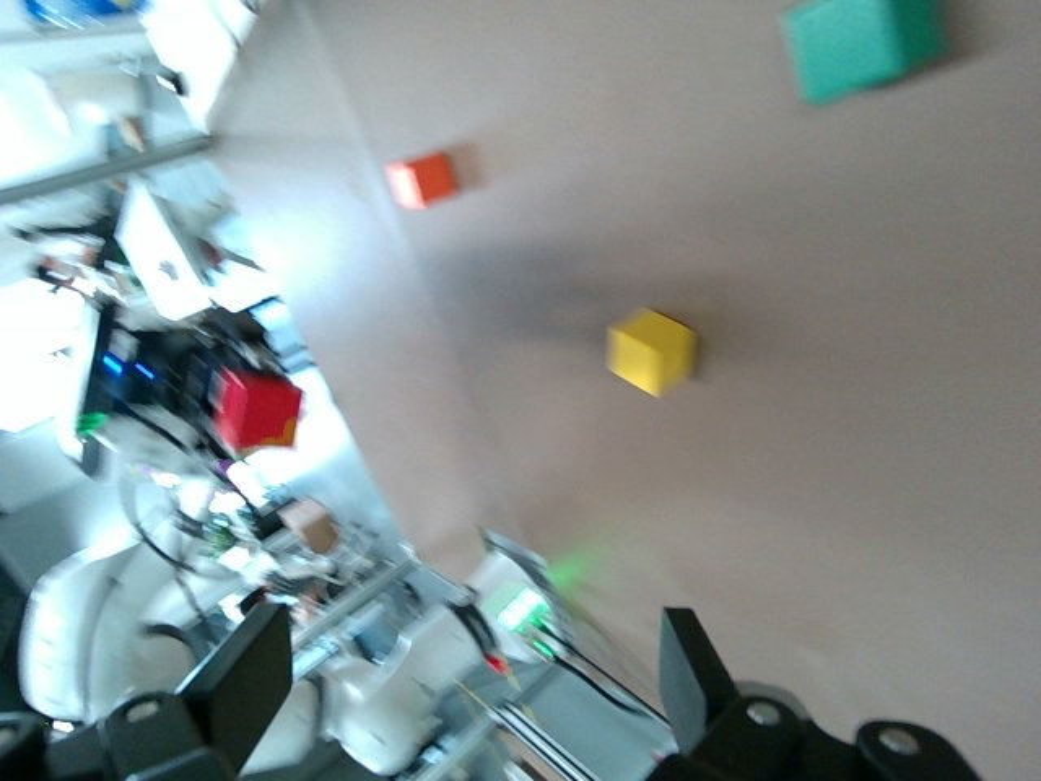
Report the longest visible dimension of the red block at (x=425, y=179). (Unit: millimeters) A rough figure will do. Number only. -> 78
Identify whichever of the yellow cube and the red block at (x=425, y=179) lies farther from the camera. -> red block
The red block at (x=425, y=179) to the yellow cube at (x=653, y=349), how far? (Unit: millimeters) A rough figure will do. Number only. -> 348
